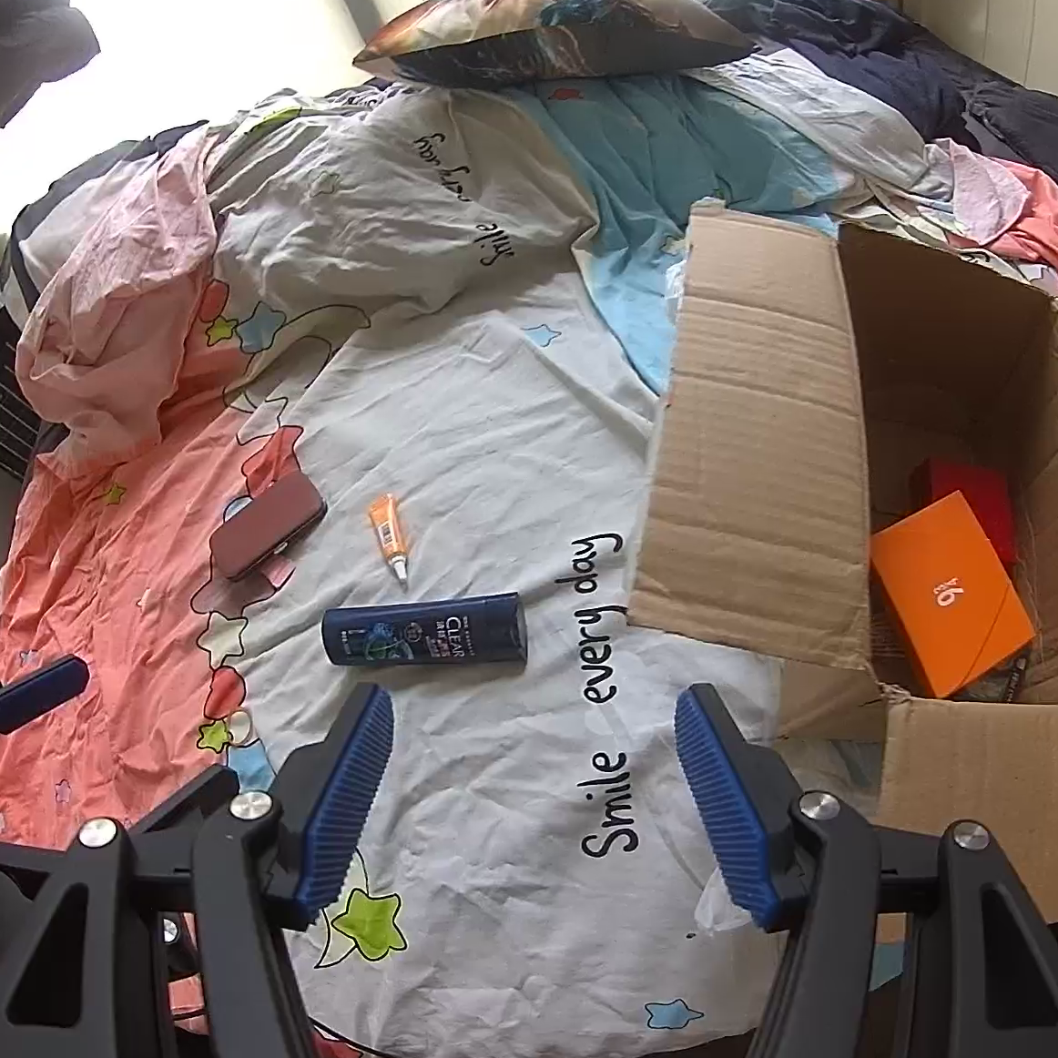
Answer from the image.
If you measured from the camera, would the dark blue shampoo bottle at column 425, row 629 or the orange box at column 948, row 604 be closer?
The orange box is closer to the camera.

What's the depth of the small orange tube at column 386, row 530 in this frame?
Close to 40.9 cm.

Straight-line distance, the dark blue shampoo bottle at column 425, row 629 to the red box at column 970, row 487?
Roughly 36.6 cm in a straight line.

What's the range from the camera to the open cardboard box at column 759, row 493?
Its depth is about 17.9 cm.

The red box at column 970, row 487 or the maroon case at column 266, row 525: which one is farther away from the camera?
It would be the maroon case.

